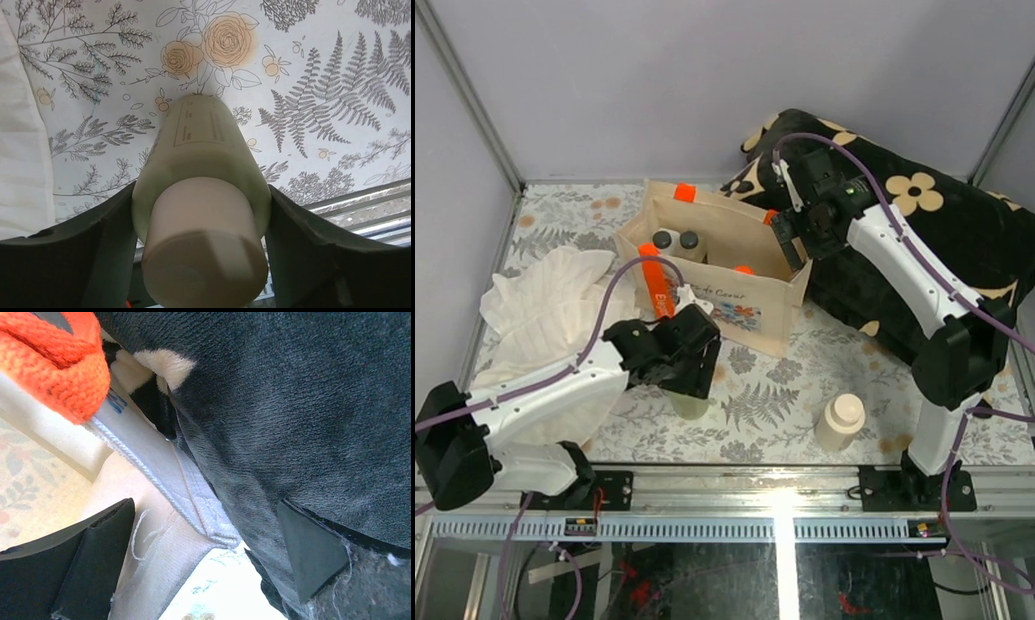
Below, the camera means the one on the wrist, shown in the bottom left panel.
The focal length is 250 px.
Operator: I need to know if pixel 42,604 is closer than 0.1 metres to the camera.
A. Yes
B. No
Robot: A.
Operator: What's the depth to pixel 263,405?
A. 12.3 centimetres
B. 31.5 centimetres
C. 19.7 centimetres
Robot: A.
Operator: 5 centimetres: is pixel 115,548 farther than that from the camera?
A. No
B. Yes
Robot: B.
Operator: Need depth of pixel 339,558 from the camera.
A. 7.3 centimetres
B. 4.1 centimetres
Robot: A.
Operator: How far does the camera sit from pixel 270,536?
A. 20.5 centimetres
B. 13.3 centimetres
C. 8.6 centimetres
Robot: A.
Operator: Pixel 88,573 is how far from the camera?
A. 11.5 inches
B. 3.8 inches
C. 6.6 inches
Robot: B.
